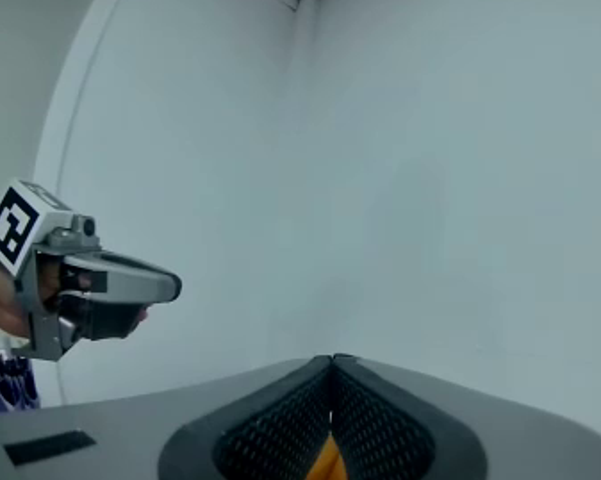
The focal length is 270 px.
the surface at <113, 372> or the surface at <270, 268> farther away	surface at <270, 268>
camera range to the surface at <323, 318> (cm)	114
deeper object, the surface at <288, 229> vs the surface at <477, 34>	surface at <288, 229>
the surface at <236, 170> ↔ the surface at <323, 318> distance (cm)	80
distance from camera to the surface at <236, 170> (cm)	127
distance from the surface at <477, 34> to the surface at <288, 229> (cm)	120
